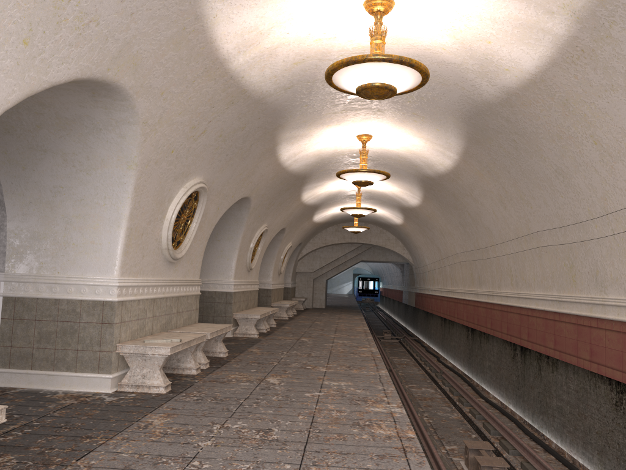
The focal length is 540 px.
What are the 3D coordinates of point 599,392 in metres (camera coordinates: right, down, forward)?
(3.58, 1.97, 6.78)

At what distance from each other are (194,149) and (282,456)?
4.10 m

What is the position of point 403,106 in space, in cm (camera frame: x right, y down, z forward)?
(137, -195, 822)

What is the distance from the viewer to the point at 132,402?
541cm

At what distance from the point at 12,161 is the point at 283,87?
129 inches

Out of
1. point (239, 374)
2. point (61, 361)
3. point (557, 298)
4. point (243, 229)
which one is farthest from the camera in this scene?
point (243, 229)

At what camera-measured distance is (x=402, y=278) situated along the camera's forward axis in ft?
100

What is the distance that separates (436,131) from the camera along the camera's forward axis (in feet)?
29.1

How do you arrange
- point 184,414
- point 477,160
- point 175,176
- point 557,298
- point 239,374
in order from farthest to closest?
point 477,160 > point 557,298 > point 239,374 > point 175,176 > point 184,414

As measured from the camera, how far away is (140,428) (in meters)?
4.50

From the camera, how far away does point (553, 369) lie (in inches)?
327

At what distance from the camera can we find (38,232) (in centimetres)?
600

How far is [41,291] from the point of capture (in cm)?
595

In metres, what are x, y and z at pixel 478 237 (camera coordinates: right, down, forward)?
(3.62, 0.05, 11.83)

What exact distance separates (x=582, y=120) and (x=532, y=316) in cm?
434

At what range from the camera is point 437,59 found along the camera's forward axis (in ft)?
20.9

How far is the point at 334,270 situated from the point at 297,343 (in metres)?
15.6

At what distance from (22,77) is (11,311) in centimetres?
335

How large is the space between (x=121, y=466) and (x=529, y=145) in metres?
6.00

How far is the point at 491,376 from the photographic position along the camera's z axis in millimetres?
11828

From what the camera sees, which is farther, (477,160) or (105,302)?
(477,160)

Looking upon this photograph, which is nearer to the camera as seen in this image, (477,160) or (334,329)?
(477,160)

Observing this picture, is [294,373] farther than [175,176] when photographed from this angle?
Yes
